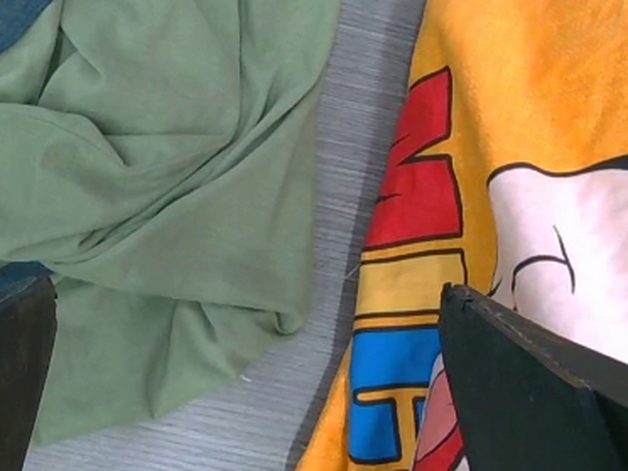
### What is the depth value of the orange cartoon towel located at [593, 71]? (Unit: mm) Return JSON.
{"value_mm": 239}

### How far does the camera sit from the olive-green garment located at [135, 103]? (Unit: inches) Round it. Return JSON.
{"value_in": 10}

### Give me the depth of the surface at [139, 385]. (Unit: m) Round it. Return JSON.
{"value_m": 0.29}

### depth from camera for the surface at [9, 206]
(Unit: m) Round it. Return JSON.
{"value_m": 0.26}

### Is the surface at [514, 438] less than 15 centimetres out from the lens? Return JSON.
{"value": true}

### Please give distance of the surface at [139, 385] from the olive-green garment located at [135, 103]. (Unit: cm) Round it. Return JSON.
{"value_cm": 12}

